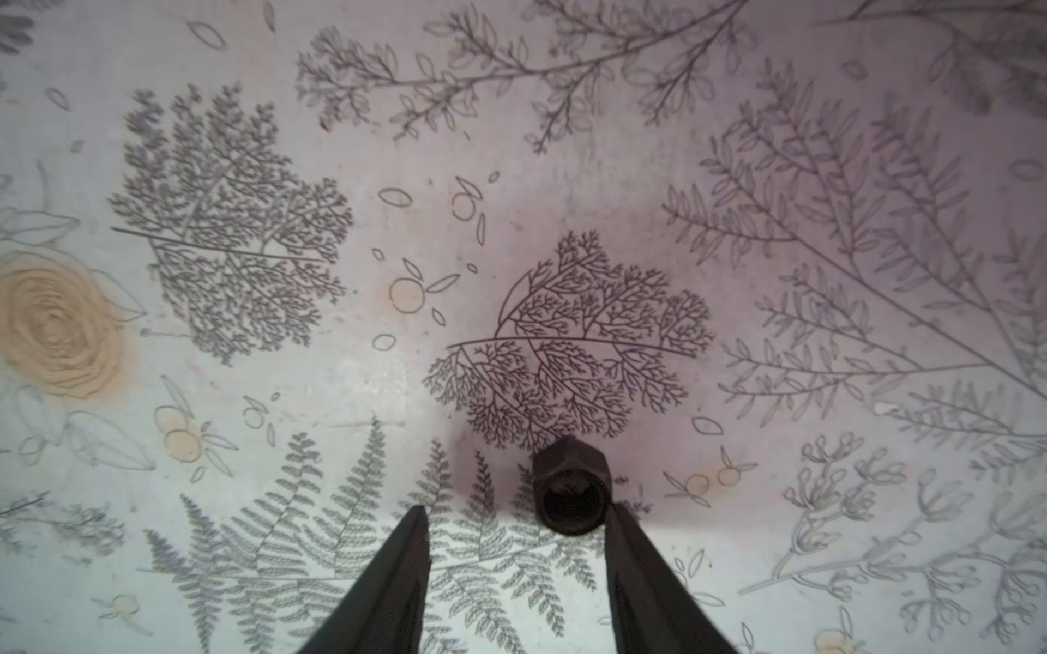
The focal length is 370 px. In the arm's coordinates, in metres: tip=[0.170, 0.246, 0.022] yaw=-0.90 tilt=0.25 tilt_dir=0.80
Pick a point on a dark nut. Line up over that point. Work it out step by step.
Dark nut: pixel (572, 473)
Going straight down, the gripper lands at: (521, 490)
Error right in the image: about 0.013 m
Error up in the image: about 0.014 m
Image right, in the arm's axes = (cos(yaw), sin(yaw)) = (cos(-0.90), sin(-0.90)) = (0.622, -0.783)
Image up, in the arm's axes = (-sin(yaw), cos(yaw)) = (0.783, 0.622)
Move = error right * image right + error up * image up = 0.013 * (0.622, -0.783) + 0.014 * (0.783, 0.622) = (0.019, -0.001) m
Target = tip + move = (0.170, 0.246) + (0.019, -0.001) = (0.189, 0.245) m
Length of the move = sqrt(0.019^2 + (-0.001)^2) = 0.019 m
Lined up to begin with (within 0.02 m)? 0.019 < 0.02, so yes
